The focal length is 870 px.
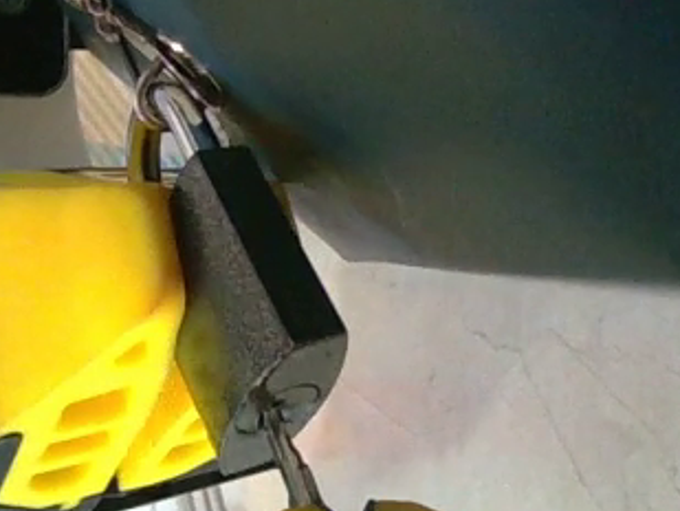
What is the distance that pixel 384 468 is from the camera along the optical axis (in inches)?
12.97

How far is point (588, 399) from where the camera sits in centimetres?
22.0

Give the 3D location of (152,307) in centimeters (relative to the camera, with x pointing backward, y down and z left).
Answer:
(-10.5, 0.6, 2.3)

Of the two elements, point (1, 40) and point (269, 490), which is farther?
point (269, 490)

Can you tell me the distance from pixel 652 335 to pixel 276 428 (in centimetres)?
12.5

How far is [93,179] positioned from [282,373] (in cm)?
3.8

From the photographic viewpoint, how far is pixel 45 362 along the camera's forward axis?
0.350 ft

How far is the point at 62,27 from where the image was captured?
0.18 m

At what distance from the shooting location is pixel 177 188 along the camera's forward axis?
0.352ft

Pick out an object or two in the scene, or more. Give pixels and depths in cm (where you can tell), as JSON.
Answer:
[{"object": "key", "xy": [298, 474]}, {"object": "padlock", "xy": [247, 294], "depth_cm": 9.6}]

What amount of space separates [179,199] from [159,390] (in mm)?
29

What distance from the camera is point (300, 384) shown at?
99 millimetres

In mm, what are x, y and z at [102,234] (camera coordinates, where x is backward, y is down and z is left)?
(-107, -3, 29)

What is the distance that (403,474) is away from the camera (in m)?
0.31

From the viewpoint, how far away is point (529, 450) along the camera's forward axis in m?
0.24

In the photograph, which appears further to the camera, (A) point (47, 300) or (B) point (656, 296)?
(B) point (656, 296)

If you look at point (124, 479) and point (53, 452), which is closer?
point (53, 452)

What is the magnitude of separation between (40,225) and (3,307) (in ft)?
0.04
